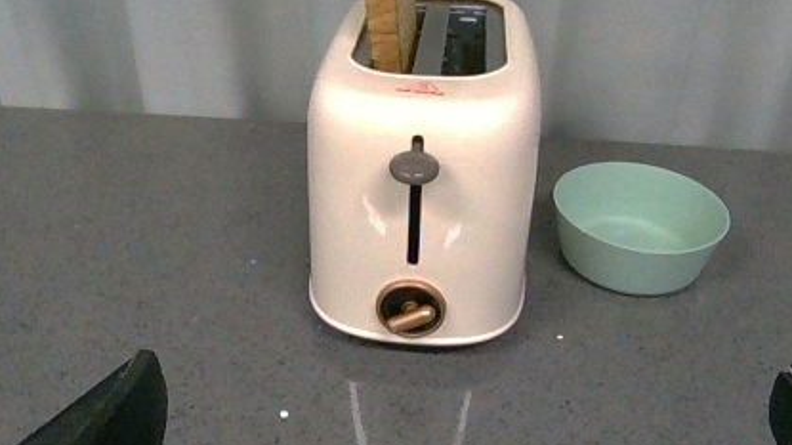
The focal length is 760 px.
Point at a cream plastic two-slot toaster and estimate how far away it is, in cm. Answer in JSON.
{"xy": [422, 155], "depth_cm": 36.8}
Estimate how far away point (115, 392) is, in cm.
8.8
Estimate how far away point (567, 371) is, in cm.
44.9
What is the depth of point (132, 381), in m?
0.09
